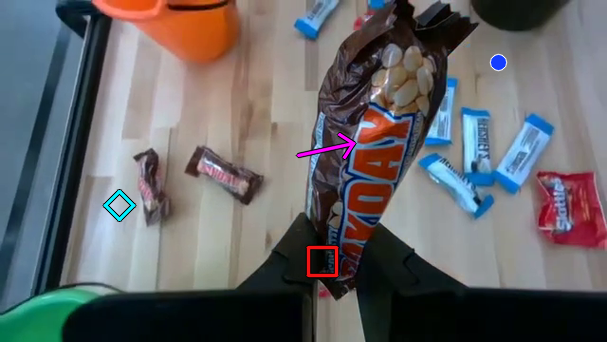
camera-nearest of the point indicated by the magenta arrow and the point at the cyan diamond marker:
The point indicated by the magenta arrow
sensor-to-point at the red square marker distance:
9 centimeters
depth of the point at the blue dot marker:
39 centimeters
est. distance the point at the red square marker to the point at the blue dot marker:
42 centimeters
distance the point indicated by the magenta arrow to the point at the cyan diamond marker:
43 centimeters
